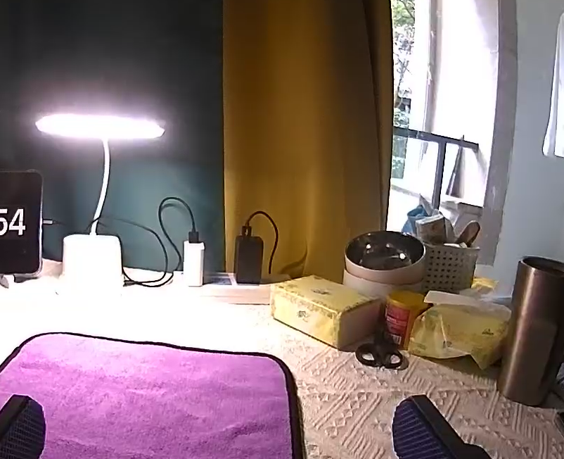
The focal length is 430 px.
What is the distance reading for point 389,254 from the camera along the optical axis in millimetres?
635

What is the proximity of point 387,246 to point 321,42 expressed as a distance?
0.318 m

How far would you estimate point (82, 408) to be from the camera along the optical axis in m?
0.325

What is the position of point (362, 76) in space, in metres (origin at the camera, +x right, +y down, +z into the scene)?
(0.128, -0.234, 0.631)

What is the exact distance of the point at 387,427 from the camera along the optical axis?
1.183 feet

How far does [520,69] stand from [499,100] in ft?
0.901

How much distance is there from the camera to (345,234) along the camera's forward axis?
69.1 centimetres

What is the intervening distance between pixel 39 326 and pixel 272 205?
39.7cm

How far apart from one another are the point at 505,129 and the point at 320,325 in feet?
7.148

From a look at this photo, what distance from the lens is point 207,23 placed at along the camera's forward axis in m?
0.610

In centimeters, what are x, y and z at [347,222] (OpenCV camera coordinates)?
(10.5, -1.3, 68.7)

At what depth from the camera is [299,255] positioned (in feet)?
2.318

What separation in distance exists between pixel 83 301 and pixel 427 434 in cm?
55.9

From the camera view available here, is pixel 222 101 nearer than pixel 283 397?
No

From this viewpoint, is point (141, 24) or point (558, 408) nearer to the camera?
point (558, 408)

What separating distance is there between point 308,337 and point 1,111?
611 mm

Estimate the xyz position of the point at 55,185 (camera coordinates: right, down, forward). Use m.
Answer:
(-0.374, -0.081, 0.652)

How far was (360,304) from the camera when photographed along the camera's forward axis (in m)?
0.536

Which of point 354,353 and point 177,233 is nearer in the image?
point 354,353

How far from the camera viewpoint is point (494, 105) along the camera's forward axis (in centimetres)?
216.2

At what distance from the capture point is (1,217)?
58.7 centimetres

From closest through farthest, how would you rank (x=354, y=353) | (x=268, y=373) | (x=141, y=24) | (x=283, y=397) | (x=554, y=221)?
(x=283, y=397) < (x=268, y=373) < (x=354, y=353) < (x=141, y=24) < (x=554, y=221)

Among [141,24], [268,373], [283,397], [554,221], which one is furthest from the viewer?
[554,221]
